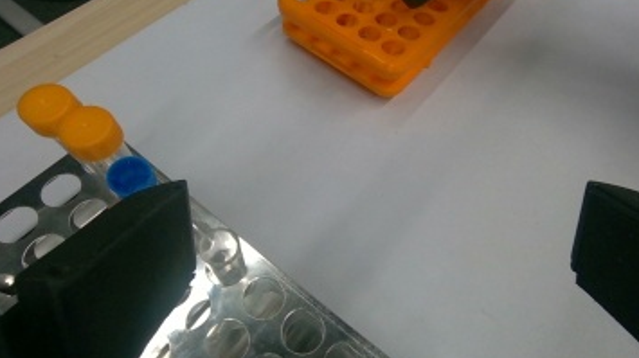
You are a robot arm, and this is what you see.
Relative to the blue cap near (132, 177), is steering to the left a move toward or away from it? toward
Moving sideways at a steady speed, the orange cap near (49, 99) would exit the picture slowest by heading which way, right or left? right
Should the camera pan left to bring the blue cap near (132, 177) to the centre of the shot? yes
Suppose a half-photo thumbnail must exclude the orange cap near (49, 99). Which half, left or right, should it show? right
